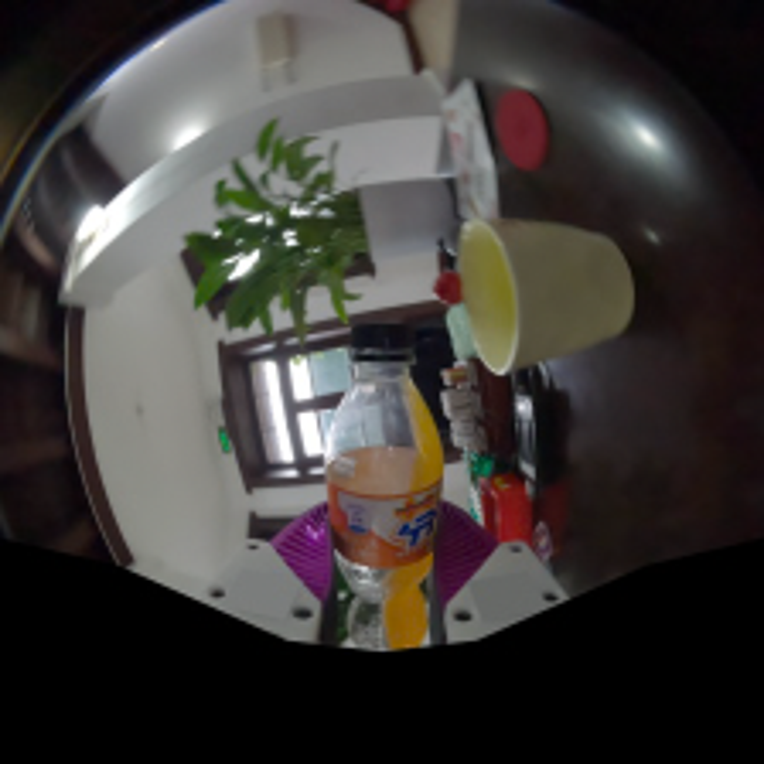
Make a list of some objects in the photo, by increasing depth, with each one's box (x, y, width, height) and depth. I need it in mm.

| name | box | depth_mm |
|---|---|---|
| pale yellow cup | [457, 218, 177, 157] | 119 |
| red container | [481, 474, 51, 72] | 349 |
| green potted plant | [184, 119, 184, 222] | 521 |
| window | [218, 304, 239, 187] | 3743 |

